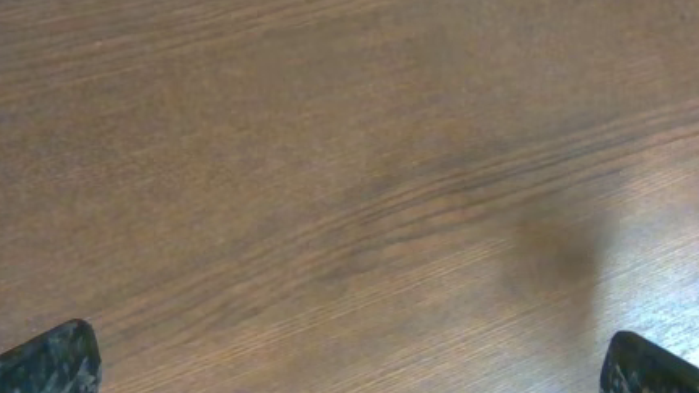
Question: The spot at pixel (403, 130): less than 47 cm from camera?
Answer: Yes.

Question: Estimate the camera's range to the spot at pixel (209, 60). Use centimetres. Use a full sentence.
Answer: In camera coordinates, the spot at pixel (209, 60) has a depth of 34.1 cm.

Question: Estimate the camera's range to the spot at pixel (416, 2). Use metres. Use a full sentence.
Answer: The spot at pixel (416, 2) sits 0.374 m from the camera.

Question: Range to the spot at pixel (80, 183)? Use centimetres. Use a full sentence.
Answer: The z-distance from the camera to the spot at pixel (80, 183) is 31.6 cm.

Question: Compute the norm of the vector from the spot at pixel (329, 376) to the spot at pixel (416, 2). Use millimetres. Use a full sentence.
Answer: A straight line from the spot at pixel (329, 376) to the spot at pixel (416, 2) would be 262 mm long.

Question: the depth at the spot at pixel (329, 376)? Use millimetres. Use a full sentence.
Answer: Relative to the camera, the spot at pixel (329, 376) sits at a depth of 325 mm.

